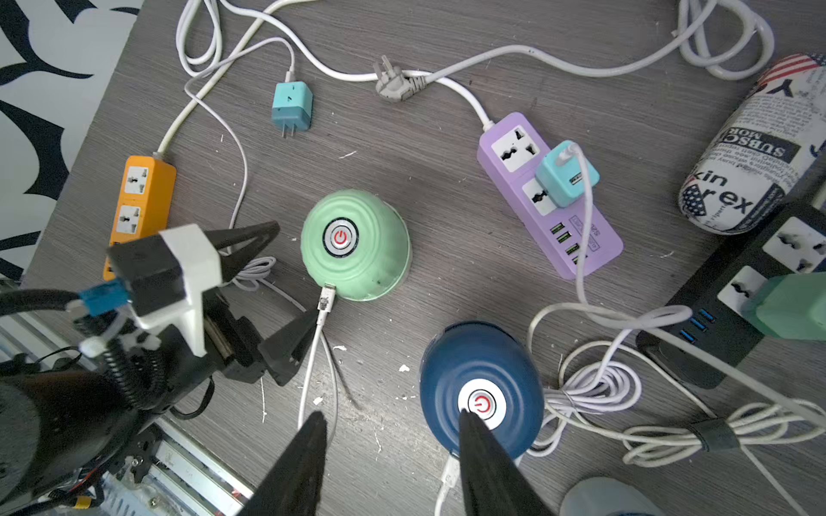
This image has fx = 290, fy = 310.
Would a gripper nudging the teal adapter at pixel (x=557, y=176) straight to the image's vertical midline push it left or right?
left
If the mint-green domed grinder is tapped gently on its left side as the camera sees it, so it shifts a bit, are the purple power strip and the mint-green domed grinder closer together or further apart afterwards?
closer together
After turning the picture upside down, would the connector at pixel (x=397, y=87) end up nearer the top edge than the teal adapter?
no
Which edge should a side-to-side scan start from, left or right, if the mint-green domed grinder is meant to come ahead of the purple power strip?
left
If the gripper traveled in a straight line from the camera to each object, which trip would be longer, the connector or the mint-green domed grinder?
the connector
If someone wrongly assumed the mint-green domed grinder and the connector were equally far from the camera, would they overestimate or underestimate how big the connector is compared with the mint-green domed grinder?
underestimate
